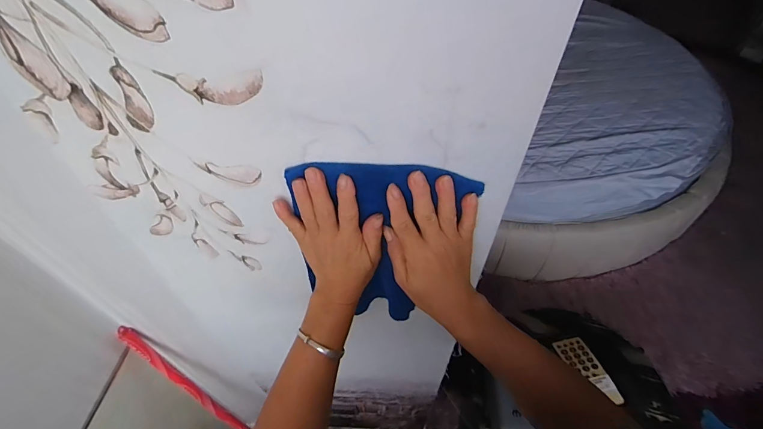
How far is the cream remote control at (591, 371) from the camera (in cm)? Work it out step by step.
Opposite edges: (561, 340), (624, 403)
Actual size parallel to the image plane ≈ 22.0 cm
Size in pixels = √((624 - 561)² + (403 - 340)²) = 89 px
Focal length ≈ 370 px
Distance = focal length · actual size / size in pixels = 370 · 22.0 / 89 = 91.5 cm
